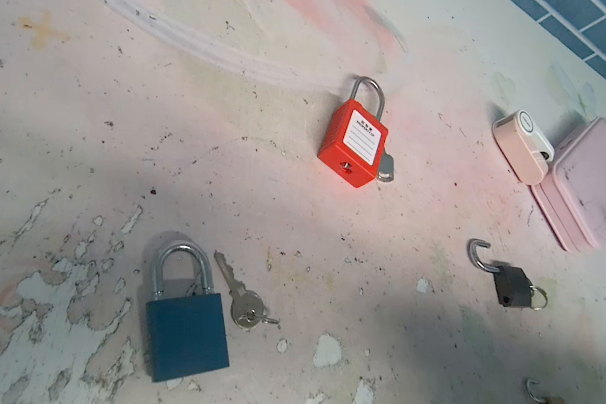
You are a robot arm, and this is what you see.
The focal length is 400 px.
1. Which half of the photo would a careless crop have to discard to lose the shut blue padlock, left or right?
left
2. Does the shut blue padlock fall inside the right half of the frame?
no
